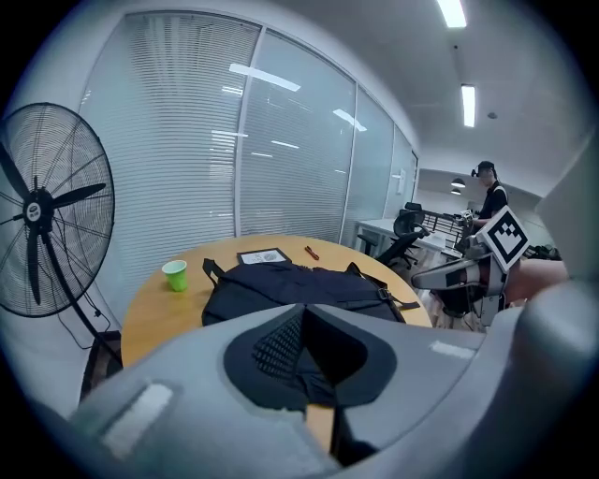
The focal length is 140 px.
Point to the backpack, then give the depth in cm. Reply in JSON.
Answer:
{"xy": [291, 285], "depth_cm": 35.2}

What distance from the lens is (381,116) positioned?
4.689 ft

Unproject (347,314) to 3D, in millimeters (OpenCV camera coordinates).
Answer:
(31, 52, 84)

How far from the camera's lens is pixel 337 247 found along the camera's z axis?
2.688ft

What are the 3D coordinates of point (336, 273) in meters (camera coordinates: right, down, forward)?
(0.110, 0.115, 0.421)

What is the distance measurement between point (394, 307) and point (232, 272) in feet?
1.402

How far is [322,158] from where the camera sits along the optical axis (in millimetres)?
1118

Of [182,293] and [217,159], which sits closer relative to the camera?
[182,293]

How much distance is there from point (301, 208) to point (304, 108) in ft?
2.672

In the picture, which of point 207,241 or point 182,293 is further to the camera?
point 207,241

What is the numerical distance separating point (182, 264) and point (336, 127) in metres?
1.485

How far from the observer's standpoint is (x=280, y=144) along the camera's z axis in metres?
0.877

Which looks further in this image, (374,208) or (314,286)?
(374,208)

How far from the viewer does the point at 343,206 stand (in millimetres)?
1458

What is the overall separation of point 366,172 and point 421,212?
165.5 cm

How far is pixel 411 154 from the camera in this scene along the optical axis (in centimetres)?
239.2

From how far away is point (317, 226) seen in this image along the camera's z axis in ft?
4.371

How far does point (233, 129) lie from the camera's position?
67.9 cm
